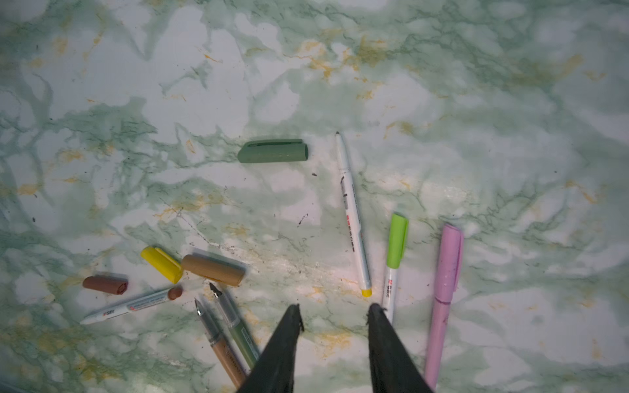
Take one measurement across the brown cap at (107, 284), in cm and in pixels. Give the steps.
Real span ≈ 4.2 cm
Edges: (84, 280), (126, 288)
Span in pixels = √((126 - 84)² + (288 - 280)²) = 43 px
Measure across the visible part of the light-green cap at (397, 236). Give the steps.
Real span ≈ 4.1 cm
Edges: (394, 268), (400, 215)
Span in pixels = √((400 - 394)² + (268 - 215)²) = 53 px
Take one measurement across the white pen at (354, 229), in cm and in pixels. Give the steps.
Real span ≈ 13.2 cm
Edges: (337, 131), (367, 297)
Span in pixels = √((367 - 337)² + (297 - 131)²) = 169 px
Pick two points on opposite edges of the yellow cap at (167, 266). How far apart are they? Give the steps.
Real span ≈ 4.2 cm
Edges: (146, 248), (180, 277)
Span in pixels = √((180 - 146)² + (277 - 248)²) = 45 px
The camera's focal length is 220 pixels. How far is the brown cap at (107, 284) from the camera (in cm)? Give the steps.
Distance = focal length · real span / span in pixels = 220 · 4.2 / 43 = 21.5 cm
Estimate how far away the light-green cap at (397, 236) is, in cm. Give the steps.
Distance = focal length · real span / span in pixels = 220 · 4.1 / 53 = 17.0 cm
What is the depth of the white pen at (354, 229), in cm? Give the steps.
Distance = focal length · real span / span in pixels = 220 · 13.2 / 169 = 17.2 cm
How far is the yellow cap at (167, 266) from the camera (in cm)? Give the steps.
Distance = focal length · real span / span in pixels = 220 · 4.2 / 45 = 20.5 cm
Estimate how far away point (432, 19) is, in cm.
15.7
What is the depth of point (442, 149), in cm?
16.9
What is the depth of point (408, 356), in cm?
6.7
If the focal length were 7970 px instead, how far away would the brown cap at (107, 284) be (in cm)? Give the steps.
Distance = focal length · real span / span in pixels = 7970 · 4.2 / 43 = 778.5 cm
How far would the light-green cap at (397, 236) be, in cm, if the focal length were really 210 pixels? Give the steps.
Distance = focal length · real span / span in pixels = 210 · 4.1 / 53 = 16.2 cm
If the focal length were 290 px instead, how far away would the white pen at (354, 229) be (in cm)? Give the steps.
Distance = focal length · real span / span in pixels = 290 · 13.2 / 169 = 22.7 cm
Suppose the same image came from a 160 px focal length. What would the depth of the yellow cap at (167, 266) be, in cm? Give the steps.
Distance = focal length · real span / span in pixels = 160 · 4.2 / 45 = 14.9 cm
